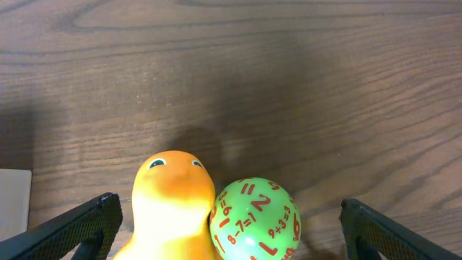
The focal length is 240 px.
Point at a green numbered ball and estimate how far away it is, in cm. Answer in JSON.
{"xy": [255, 227], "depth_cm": 14.4}
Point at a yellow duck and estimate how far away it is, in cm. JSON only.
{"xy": [174, 188], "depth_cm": 15.3}
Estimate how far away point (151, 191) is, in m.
0.152
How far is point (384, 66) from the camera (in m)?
0.241
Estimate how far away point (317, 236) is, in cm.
20.3
